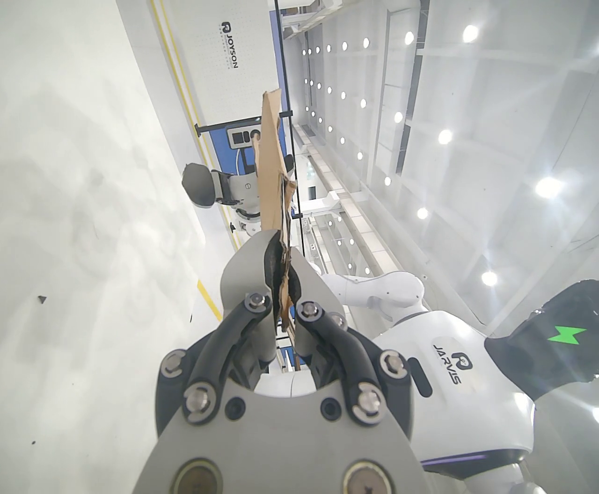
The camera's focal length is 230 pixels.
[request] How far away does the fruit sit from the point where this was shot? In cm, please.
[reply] Not in view.
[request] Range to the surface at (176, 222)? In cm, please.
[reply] 51.5 cm.
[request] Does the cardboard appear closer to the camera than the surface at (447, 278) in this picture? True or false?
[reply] True.
